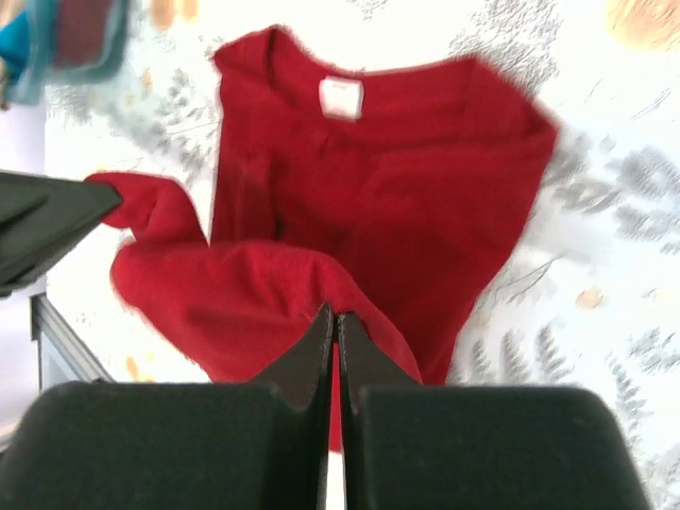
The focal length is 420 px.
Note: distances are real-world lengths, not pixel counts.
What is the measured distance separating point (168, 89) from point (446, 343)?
324mm

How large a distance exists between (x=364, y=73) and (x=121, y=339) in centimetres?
45.2

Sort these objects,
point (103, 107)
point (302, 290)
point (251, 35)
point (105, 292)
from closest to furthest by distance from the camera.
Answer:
point (302, 290)
point (251, 35)
point (103, 107)
point (105, 292)

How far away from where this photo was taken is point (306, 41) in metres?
0.27

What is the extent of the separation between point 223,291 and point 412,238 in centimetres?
11.2

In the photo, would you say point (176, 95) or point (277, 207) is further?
point (176, 95)

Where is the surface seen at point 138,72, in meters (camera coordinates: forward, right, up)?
(0.395, -0.193, 0.179)

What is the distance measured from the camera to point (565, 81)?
19.2 cm

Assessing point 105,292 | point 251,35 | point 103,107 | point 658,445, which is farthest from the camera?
point 105,292

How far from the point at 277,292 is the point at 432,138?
0.13 meters

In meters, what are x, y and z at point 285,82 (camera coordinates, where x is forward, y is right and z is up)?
(0.284, -0.038, 0.121)

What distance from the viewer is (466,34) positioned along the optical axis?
0.699 feet

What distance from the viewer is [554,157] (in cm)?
20.0

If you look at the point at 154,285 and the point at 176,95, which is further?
the point at 176,95

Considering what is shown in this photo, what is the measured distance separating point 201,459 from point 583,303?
0.22 metres

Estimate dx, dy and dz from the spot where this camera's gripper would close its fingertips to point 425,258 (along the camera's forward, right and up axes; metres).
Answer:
(0.087, 0.049, 0.020)

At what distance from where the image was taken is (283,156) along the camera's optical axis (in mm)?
295

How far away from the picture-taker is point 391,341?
157 mm

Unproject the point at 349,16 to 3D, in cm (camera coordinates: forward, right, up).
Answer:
(25.1, 0.5, 14.8)

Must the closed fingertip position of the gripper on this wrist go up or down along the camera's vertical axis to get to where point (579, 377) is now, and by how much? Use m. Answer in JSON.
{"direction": "down", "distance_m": 0.041}

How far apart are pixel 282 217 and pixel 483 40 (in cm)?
16.8

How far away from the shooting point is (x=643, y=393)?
19.6cm

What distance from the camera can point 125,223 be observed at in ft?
0.78

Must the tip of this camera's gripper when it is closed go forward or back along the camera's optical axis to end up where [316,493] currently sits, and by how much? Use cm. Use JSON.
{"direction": "back", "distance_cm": 7.9}

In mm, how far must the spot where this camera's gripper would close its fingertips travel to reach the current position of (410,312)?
97

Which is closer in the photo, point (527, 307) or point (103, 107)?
point (527, 307)

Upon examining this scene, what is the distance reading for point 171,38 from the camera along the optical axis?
0.36 meters
